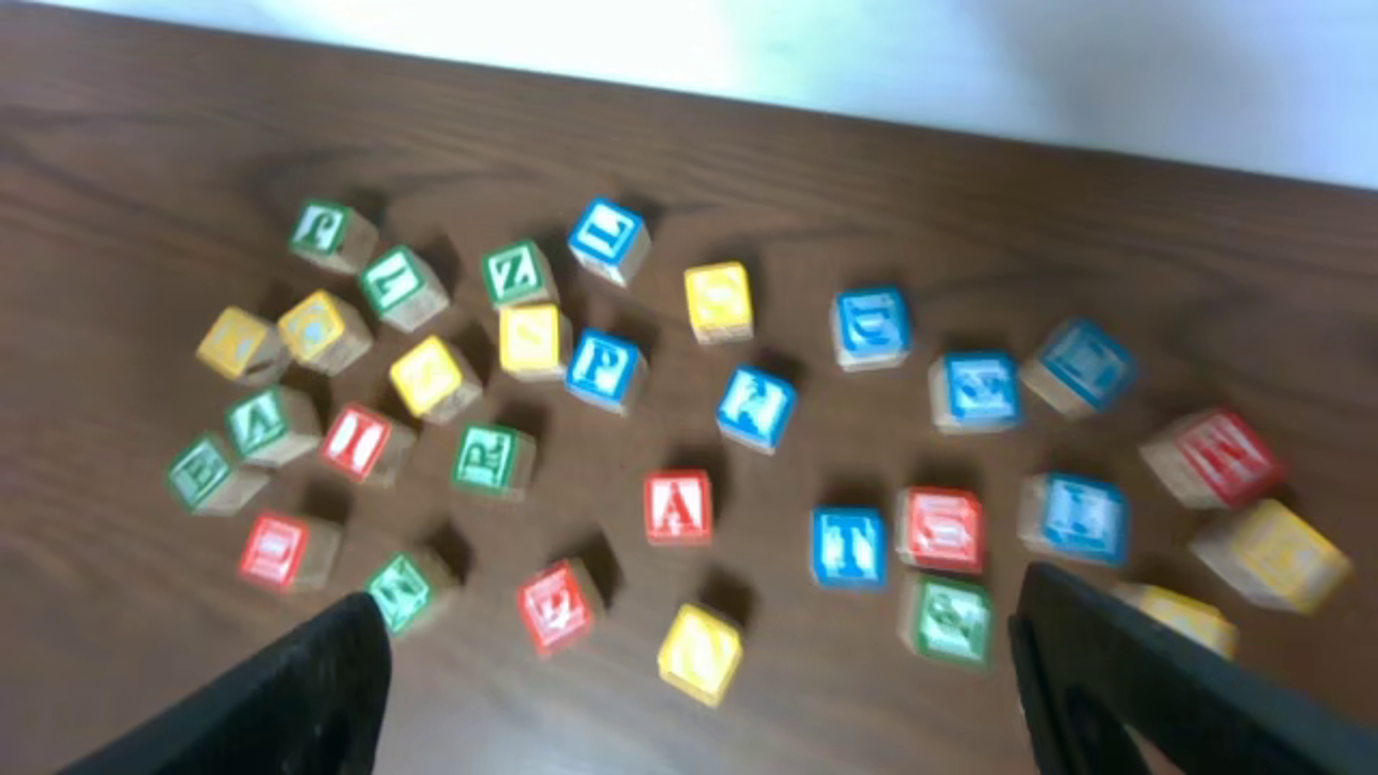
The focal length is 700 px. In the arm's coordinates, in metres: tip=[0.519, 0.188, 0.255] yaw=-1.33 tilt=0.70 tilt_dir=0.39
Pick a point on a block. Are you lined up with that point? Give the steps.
Block: at (700, 649)
Going straight down, the gripper lands at: (748, 593)
Error right in the picture ≈ -0.021 m
Error up in the picture ≈ -0.024 m
Picture right, in the arm's axes = (cos(yaw), sin(yaw)) = (cos(-1.33), sin(-1.33)) = (0.238, -0.971)
Picture up, in the arm's axes = (-sin(yaw), cos(yaw)) = (0.971, 0.238)
Move = error right × picture right + error up × picture up = -0.021 × (0.238, -0.971) + (-0.024) × (0.971, 0.238) = (-0.028, 0.015) m
Goal = tip + move = (0.519, 0.188) + (-0.028, 0.015) = (0.491, 0.203) m
Length of the move = √((-0.028)² + 0.015²) = 0.032 m
Lined up (within 0.02 m)? 0.032 ≥ 0.02, so no
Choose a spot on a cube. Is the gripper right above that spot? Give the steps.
Cube: at (1079, 373)
Going straight down, the gripper lands at: (748, 593)
Error right in the picture ≈ 0.153 m
Error up in the picture ≈ 0.097 m
Picture right, in the arm's axes = (cos(yaw), sin(yaw)) = (cos(-1.33), sin(-1.33)) = (0.238, -0.971)
Picture up, in the arm's axes = (-sin(yaw), cos(yaw)) = (0.971, 0.238)
Move = error right × picture right + error up × picture up = 0.153 × (0.238, -0.971) + 0.097 × (0.971, 0.238) = (0.131, -0.125) m
Goal = tip + move = (0.519, 0.188) + (0.131, -0.125) = (0.650, 0.063) m
Length of the move = √(0.131² + (-0.125)²) = 0.181 m
Lined up (within 0.02 m)? 0.181 ≥ 0.02, so no
